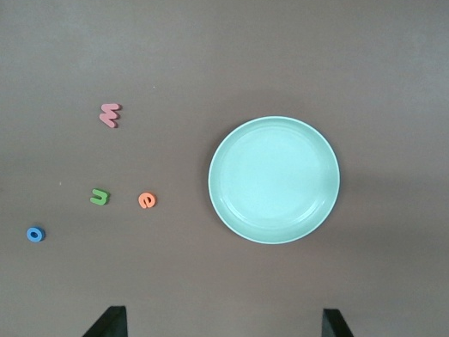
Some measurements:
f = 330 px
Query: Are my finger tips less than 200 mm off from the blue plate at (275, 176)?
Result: no
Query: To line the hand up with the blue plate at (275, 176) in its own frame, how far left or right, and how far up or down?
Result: right 54 mm, up 46 mm
